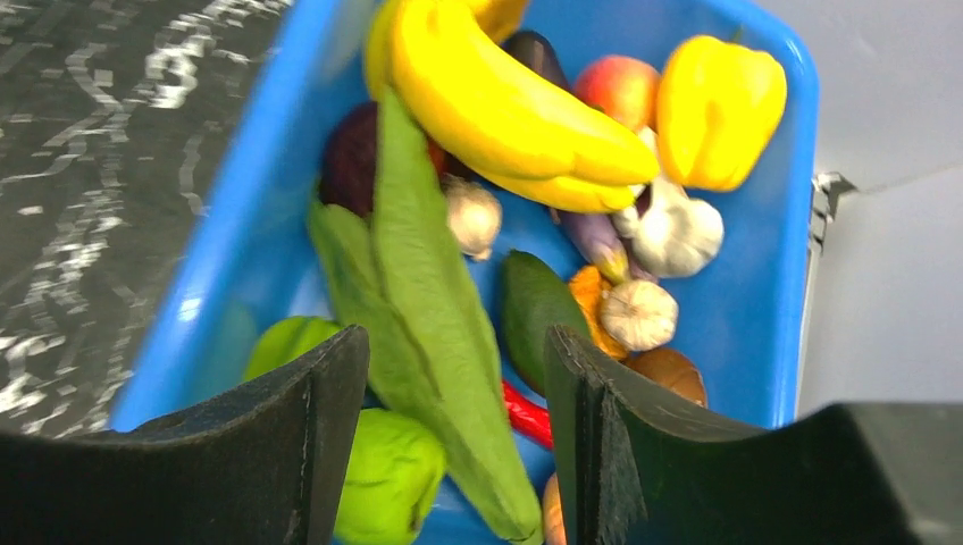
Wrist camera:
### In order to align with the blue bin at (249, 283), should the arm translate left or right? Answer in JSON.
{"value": "left"}

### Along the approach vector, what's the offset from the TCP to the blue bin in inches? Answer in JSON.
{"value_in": 2.3}

